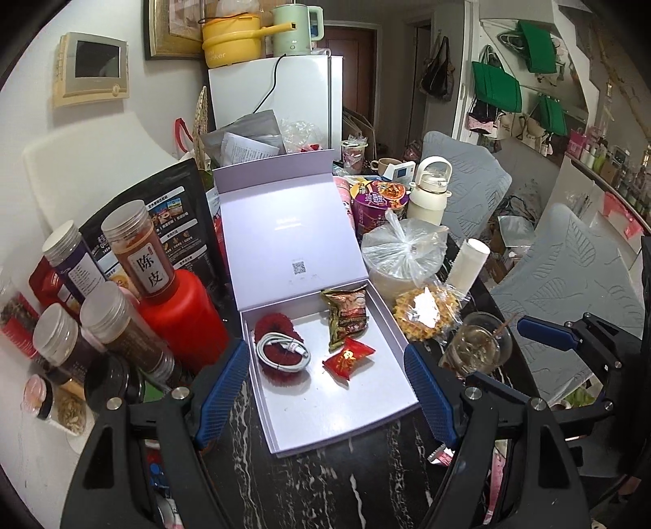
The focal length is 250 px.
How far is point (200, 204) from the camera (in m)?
0.33
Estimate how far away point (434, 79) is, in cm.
145.1
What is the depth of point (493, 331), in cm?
29.9
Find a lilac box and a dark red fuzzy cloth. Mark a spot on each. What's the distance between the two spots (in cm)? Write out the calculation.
Lilac box: pixel (292, 247), depth ≈ 41.3 cm
Dark red fuzzy cloth: pixel (276, 322), depth ≈ 37.3 cm
Offset in the image plane ≈ 12.0 cm
Depth offset = 41.3 - 37.3 = 4.0 cm
Straight-line distance = √(offset in the image plane² + depth offset²) = √(12.0² + 4.0²) = 12.6 cm
